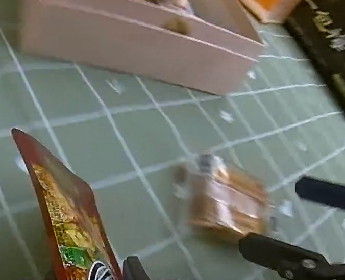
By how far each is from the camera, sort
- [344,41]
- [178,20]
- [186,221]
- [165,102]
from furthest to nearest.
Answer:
[344,41] > [165,102] > [178,20] > [186,221]

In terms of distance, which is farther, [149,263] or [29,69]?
[29,69]

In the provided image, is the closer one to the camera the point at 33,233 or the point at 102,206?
the point at 33,233

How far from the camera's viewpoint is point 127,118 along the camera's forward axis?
0.920ft

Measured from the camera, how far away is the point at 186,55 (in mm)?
310

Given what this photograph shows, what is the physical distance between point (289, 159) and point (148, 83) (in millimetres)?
161

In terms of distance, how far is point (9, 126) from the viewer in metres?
0.220

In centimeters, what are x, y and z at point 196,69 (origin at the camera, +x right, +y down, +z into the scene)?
(2.2, -6.0, 32.6)

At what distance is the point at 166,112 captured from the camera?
307mm

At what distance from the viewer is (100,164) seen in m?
0.241

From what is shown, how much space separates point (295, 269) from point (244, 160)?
14.4 centimetres

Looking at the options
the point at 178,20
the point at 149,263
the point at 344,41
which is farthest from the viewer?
the point at 344,41

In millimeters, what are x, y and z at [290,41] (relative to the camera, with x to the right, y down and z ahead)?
(198, -162, 595)

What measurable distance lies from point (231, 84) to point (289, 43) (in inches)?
11.06

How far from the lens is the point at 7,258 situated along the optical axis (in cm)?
17.3

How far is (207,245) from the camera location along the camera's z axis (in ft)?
0.823

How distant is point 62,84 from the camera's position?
26.5 cm

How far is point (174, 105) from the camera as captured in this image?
12.58 inches

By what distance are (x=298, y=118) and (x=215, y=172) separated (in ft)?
0.699

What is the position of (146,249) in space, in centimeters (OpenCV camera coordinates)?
(-1.5, 6.5, 22.3)

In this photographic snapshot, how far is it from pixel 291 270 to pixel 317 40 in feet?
1.556

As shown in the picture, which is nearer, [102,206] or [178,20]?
[102,206]

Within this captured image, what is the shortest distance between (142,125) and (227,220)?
9.4 centimetres
